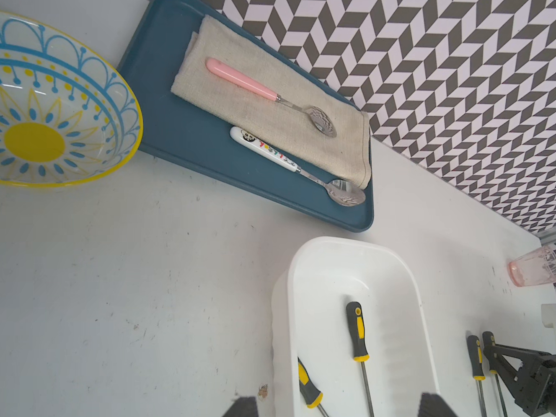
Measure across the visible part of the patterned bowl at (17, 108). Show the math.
Actual span: about 11.3 cm
Edge pixels: (10, 183), (25, 17)
Span in pixels = sqrt((25 - 10)^2 + (183 - 17)^2) = 167 px
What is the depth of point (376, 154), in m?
0.52
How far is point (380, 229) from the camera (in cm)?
44.9
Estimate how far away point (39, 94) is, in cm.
22.5
